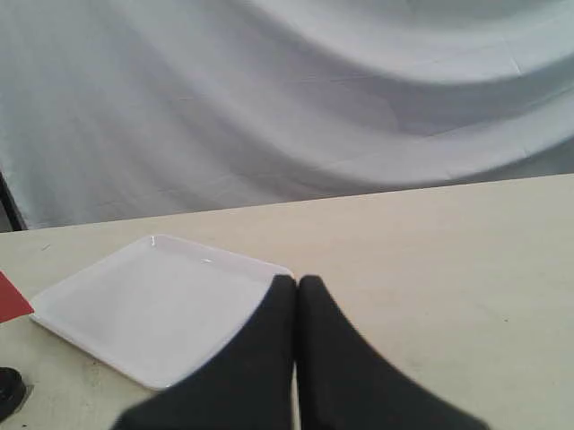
Of point (400, 392) and point (227, 267), the shallower in depth is point (400, 392).
From where the picture was taken, point (144, 142) is about 1.26 metres away.
The camera sees point (402, 158) at a depth of 1.32 metres.
